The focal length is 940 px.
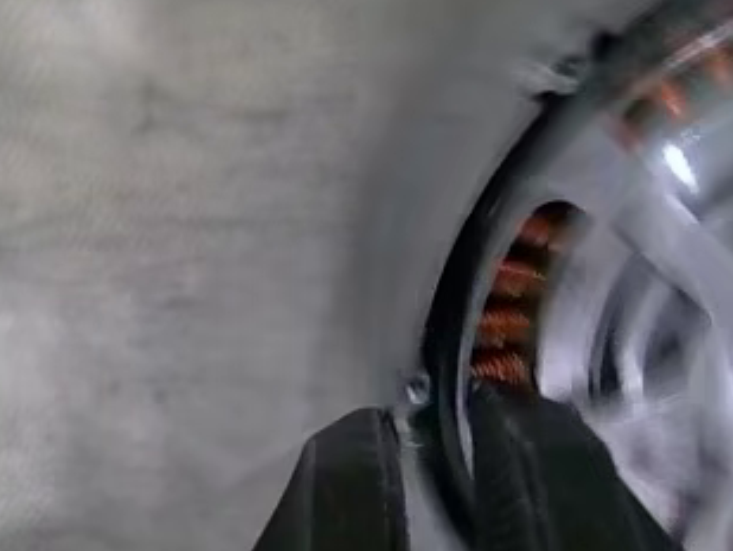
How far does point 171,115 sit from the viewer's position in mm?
121

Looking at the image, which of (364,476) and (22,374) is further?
(22,374)

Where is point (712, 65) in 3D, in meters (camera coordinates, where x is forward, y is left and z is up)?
(0.122, -0.044, 0.026)

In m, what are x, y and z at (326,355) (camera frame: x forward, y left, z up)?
(0.136, 0.006, -0.012)

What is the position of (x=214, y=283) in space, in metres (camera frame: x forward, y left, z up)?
(0.130, 0.021, -0.001)

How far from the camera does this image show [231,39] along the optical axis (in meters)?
0.12

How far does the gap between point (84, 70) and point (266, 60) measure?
24mm

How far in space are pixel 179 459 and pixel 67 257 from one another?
3.4cm

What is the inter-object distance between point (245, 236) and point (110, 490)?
0.134 ft

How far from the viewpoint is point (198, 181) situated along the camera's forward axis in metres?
0.12

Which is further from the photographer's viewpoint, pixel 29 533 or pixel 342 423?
pixel 29 533

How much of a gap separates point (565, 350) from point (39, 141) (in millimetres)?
74

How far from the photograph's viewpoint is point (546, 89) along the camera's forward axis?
123mm

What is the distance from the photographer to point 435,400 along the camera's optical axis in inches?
5.04

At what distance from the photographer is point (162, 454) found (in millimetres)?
132

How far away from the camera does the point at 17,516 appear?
12.5cm

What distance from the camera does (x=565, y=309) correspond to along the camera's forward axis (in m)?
0.13

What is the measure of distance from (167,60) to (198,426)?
0.165 ft

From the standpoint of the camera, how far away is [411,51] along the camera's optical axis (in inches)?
5.11

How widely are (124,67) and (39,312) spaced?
1.28 inches
